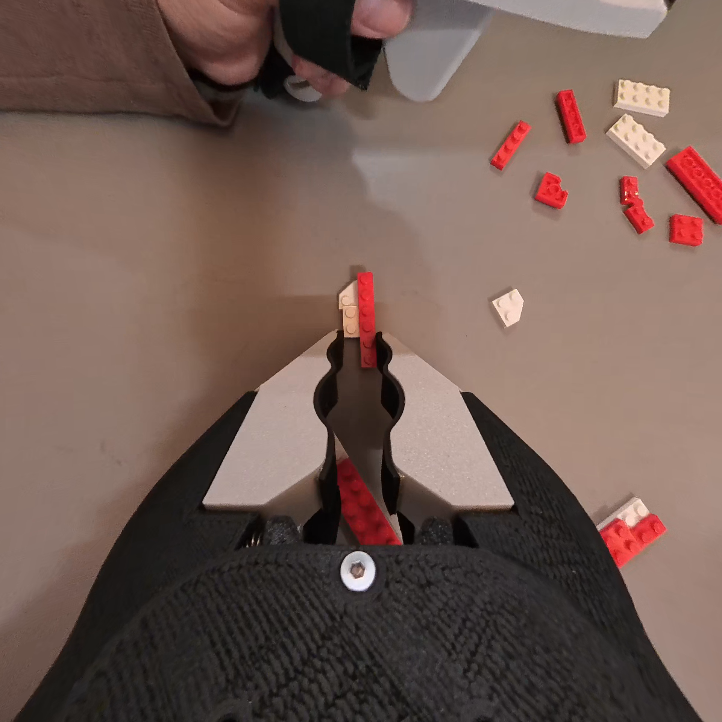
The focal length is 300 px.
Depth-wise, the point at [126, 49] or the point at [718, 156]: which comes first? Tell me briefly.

Looks like the point at [126, 49].

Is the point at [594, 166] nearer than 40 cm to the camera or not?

yes

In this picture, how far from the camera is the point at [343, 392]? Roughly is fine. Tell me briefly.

Looks like 16 cm.

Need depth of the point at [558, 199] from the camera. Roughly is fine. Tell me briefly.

Around 17 cm.

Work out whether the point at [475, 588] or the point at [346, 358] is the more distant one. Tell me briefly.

That's the point at [346, 358].

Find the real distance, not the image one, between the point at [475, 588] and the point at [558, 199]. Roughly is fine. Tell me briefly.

Approximately 20 cm.

